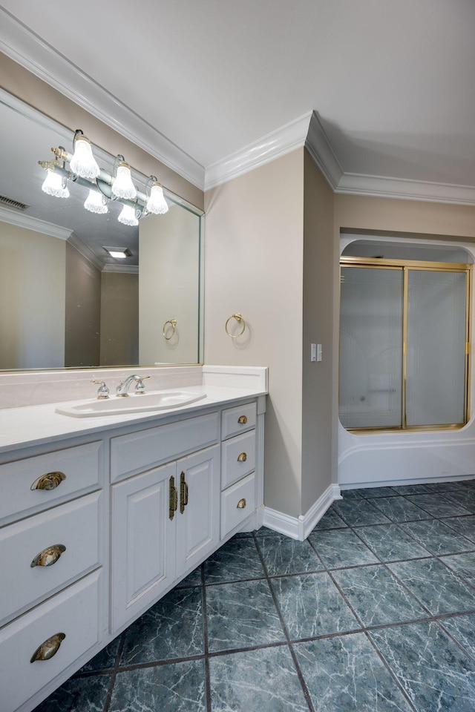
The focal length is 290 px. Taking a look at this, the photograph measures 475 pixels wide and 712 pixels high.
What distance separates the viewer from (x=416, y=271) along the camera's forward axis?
2.57 meters

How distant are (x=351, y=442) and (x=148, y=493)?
1.76 m

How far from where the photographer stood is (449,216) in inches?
89.0

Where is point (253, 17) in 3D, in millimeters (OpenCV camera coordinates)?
(61, -1287, 1086)

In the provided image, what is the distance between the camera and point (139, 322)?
5.52ft

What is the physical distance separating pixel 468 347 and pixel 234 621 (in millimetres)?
2722

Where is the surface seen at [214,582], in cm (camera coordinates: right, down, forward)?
(-11, 105, 132)

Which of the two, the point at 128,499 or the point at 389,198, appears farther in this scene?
the point at 389,198

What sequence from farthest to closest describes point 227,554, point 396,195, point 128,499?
point 396,195 → point 227,554 → point 128,499

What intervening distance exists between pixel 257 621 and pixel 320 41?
235cm

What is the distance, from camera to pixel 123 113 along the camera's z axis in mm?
1486

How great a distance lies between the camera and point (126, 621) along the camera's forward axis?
3.20 ft

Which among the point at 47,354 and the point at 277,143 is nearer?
the point at 47,354

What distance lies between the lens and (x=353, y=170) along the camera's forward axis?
2014 mm

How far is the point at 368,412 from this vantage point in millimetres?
2604

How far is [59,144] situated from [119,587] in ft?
5.96

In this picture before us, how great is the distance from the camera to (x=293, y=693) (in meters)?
0.89

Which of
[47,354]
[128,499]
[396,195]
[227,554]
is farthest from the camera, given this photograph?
[396,195]

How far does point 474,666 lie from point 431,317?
243 cm

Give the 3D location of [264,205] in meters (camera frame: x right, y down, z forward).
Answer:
(0.17, -0.92, 1.75)

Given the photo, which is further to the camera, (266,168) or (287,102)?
(266,168)

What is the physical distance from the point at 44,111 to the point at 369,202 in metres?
2.04

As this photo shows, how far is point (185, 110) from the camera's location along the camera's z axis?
4.93ft
